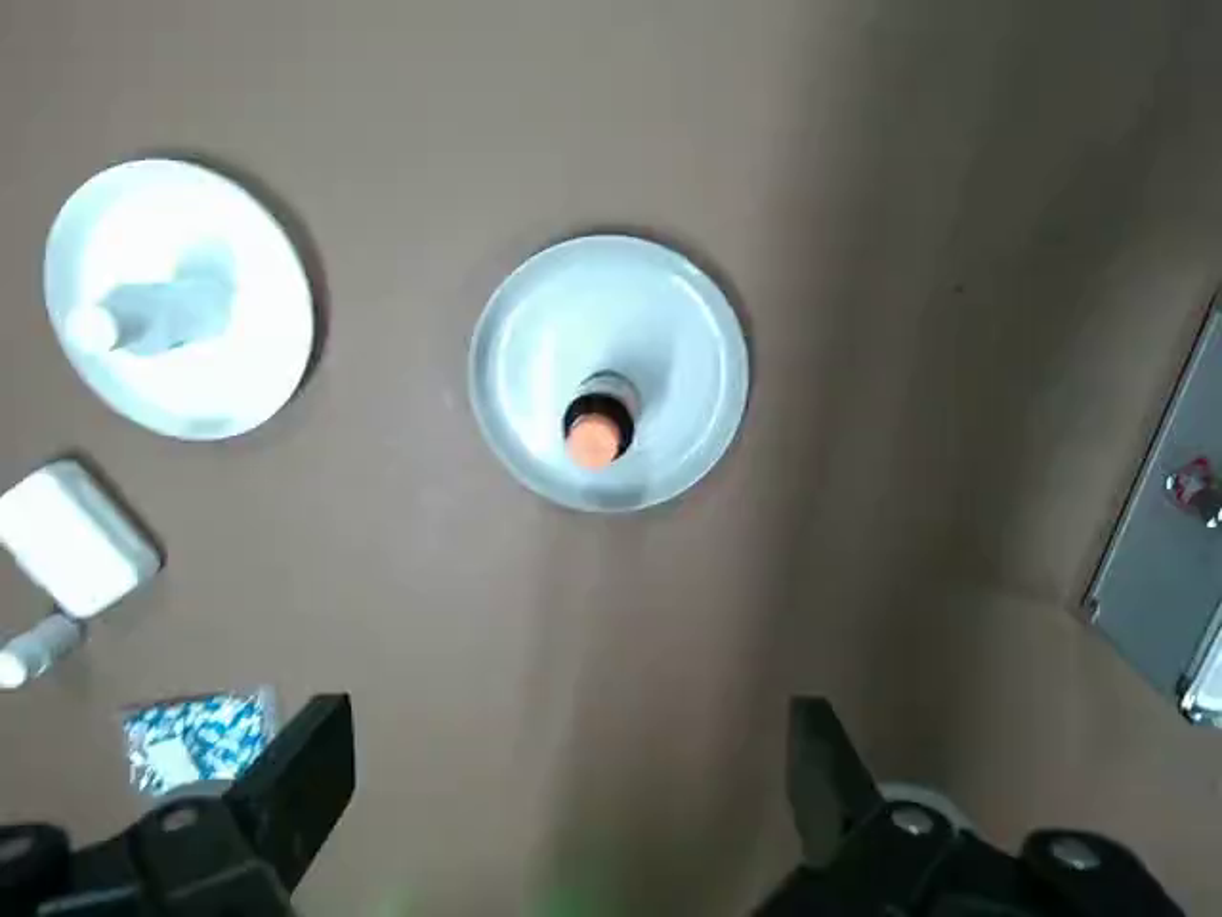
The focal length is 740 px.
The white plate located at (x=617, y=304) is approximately 18 centimetres in width.
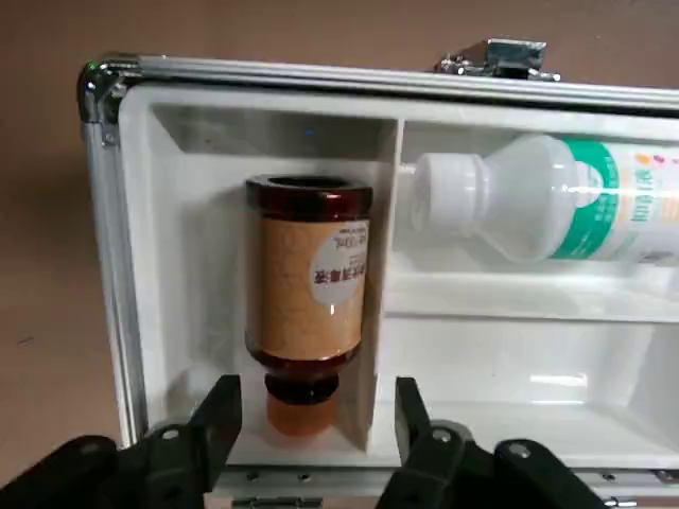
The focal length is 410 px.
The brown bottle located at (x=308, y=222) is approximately 4 centimetres in width.
